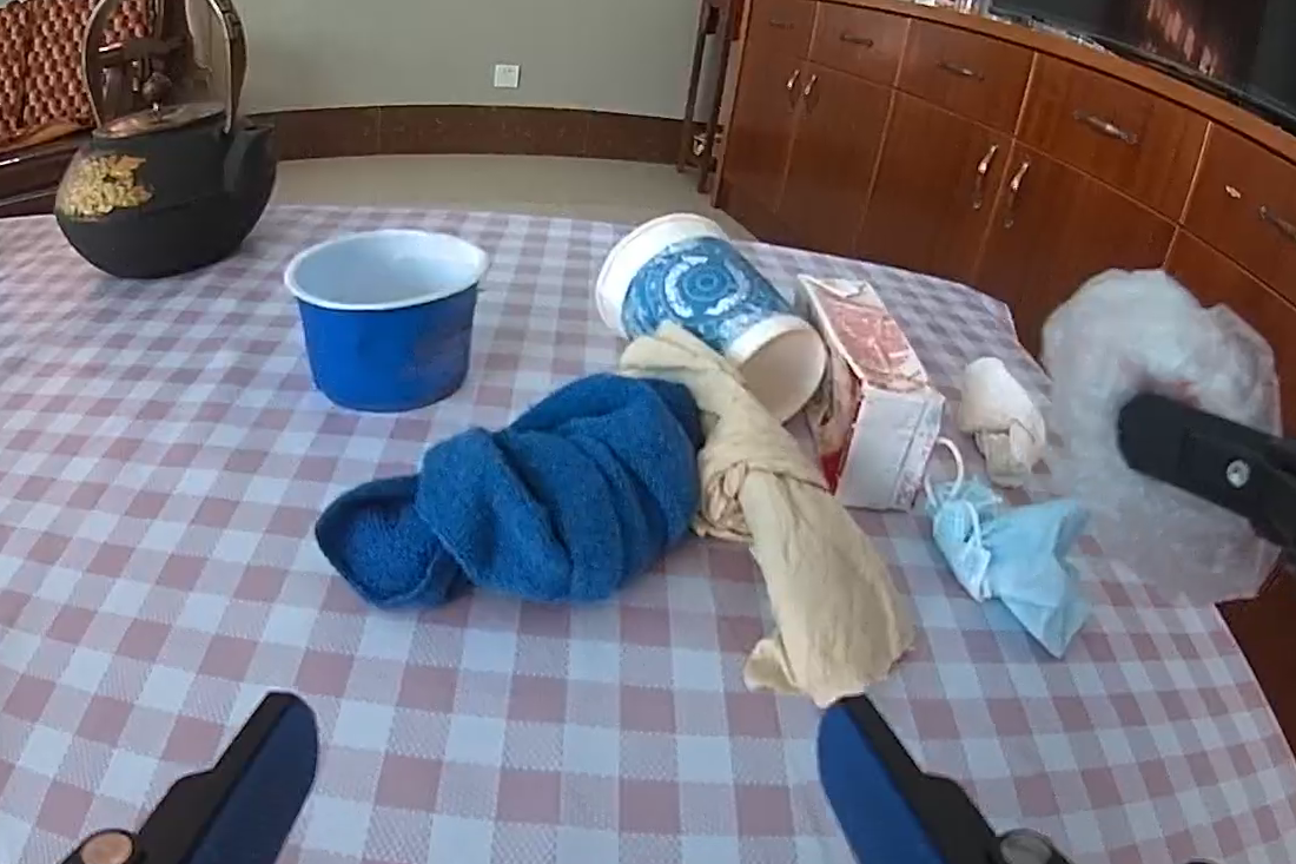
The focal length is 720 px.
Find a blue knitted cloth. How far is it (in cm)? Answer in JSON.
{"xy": [570, 500], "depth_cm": 19.1}
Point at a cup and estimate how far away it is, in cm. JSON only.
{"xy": [682, 271], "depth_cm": 27.7}
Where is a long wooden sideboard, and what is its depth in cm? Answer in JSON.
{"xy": [1009, 159], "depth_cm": 96.9}
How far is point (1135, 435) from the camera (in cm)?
12.5
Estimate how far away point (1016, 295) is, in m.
1.022
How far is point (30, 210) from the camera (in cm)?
147.3
